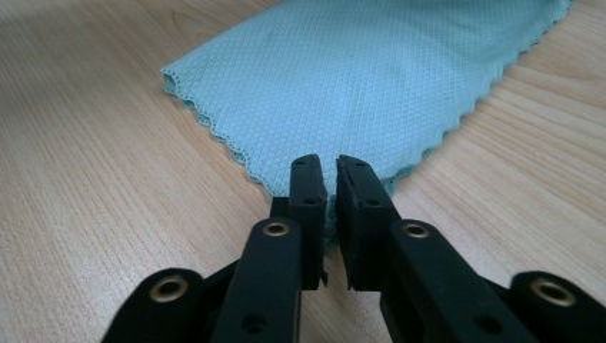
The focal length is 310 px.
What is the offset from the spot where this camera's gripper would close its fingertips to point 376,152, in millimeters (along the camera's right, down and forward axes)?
(20, -14, 7)

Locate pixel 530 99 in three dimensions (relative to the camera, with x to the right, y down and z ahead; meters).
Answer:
(0.110, -0.035, 0.148)

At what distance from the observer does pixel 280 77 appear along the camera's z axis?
15.0cm

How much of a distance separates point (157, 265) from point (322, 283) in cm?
5.8

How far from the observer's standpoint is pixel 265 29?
16.9cm

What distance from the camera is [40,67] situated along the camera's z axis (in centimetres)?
17.0

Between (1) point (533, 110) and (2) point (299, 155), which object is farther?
(1) point (533, 110)

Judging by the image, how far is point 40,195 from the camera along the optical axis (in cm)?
12.5

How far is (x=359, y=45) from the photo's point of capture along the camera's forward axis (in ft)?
0.553

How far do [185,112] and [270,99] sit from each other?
0.141 ft

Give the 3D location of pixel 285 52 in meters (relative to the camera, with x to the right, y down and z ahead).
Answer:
(-0.009, -0.063, 0.164)

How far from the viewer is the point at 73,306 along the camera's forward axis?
0.102m

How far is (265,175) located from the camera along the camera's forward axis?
0.372ft

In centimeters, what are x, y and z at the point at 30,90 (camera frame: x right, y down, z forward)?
(-14.1, -4.2, 16.0)

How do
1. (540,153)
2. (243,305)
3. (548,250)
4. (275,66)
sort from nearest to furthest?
(243,305)
(548,250)
(540,153)
(275,66)

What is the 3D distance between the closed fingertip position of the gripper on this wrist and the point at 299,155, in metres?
0.016

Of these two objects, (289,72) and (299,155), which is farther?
(289,72)

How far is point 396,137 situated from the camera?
0.125 meters

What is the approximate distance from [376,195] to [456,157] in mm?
71

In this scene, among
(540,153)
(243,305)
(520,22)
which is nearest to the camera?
(243,305)

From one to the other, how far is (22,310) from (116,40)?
0.485ft

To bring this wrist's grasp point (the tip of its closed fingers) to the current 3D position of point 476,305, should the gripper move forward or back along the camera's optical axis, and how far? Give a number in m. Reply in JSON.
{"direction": "back", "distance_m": 0.063}

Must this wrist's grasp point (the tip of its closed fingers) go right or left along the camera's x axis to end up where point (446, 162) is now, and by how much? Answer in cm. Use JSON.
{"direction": "right", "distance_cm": 5.1}

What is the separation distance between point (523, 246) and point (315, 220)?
0.278 ft

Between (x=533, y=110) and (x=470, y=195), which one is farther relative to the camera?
(x=533, y=110)

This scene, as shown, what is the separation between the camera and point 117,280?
106 mm

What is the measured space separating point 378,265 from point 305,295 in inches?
1.43
